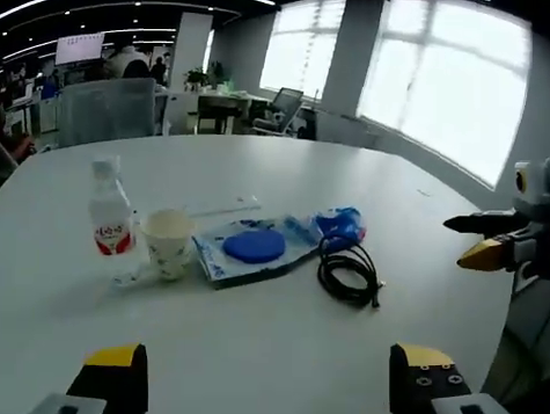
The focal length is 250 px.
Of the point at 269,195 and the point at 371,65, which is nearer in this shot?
the point at 269,195

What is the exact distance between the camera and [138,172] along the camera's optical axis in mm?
589

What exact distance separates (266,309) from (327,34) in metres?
3.355

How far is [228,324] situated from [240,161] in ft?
1.721

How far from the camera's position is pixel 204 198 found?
1.689ft

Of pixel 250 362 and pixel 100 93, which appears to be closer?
pixel 250 362

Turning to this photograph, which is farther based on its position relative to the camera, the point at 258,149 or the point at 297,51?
the point at 297,51

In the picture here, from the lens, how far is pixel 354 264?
39.6cm

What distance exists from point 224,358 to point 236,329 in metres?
0.044

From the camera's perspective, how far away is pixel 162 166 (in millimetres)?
630

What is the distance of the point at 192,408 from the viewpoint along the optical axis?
17.7 centimetres

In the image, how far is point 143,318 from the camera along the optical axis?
0.259m

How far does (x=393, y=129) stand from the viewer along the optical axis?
6.988ft

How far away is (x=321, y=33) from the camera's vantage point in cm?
263.3

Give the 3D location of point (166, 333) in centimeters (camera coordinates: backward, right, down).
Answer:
(-24.9, -13.5, 15.0)

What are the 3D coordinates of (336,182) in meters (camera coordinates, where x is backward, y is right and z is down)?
(-0.701, 0.178, -0.073)

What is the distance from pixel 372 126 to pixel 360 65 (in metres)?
0.743
